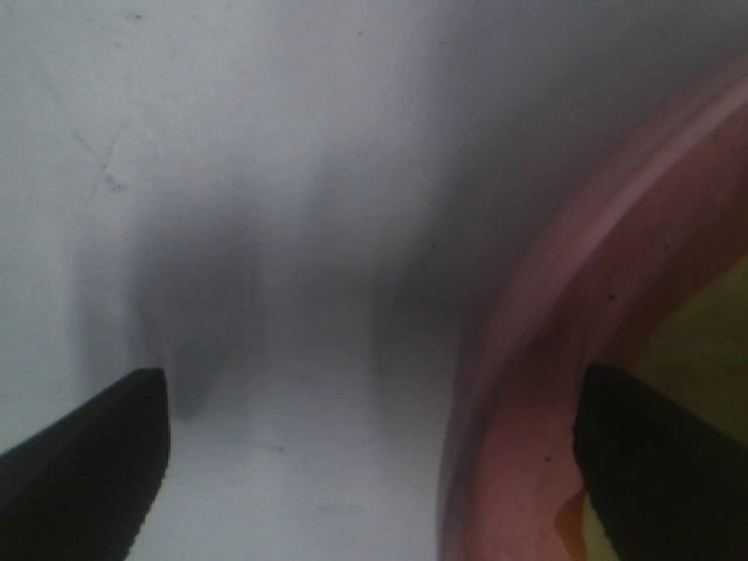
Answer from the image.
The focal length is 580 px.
As shown by the wrist cam, the gripper reaches the sandwich at 707,352 in aim by moving up.
With the gripper as reference, the sandwich at 707,352 sits to the right.
